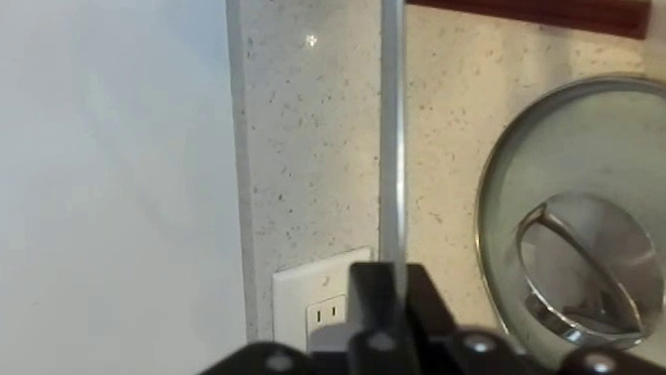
Camera-to-red-handled spatula seen at (534,4) range in centimeters? A rough figure will do.
Roughly 36cm.
Give the range difference of point (160,341) relative to point (18,163). (in centimeters) A rough figure will do.
Roughly 8cm.
Estimate the camera's range to point (8,13). (in centimeters) A rough figure will do.
Roughly 35cm.
What's the depth of the back wall seen at (9,166) in this frame in centimeters? A rough figure will do.
Roughly 37cm.
In terms of distance from the camera, does point (574,336) exceed point (396,54)?
Yes.
How far is it from point (13,204) over to the red-handled spatula seen at (534,4) in centimeters? A rough figure will do.
Roughly 28cm.
What is the distance between the camera and point (13,204) in centimeters? A rough figure will do.
Roughly 37cm.
